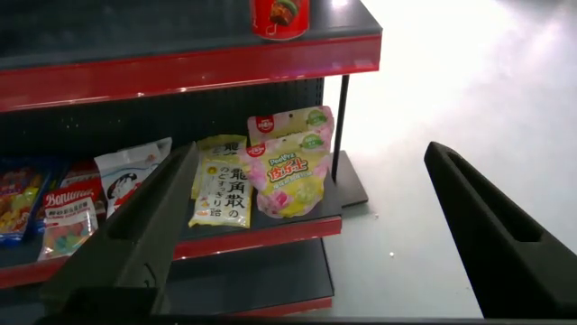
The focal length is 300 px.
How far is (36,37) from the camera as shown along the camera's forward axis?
344mm

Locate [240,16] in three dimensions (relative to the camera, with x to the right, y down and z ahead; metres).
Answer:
(-0.061, -0.180, 0.359)

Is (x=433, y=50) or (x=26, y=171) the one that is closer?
(x=26, y=171)

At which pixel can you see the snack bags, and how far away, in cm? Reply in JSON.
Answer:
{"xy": [284, 167], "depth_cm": 57.5}

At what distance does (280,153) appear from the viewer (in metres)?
0.55

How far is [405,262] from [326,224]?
2.238ft

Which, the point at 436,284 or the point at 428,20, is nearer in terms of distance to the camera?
the point at 436,284

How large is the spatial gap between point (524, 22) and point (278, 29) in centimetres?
273.1

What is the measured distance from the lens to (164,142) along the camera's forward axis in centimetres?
77.1

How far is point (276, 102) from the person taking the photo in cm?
77.7

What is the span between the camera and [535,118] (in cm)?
166.5

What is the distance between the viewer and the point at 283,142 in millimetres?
536

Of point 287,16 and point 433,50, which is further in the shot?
point 433,50

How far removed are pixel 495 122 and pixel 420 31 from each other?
883mm

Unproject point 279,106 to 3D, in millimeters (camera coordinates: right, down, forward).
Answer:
(-28, -153, 789)

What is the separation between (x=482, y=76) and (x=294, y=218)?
1.82 m

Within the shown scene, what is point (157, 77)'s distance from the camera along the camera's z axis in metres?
0.31

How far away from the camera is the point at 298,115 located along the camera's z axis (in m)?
0.59
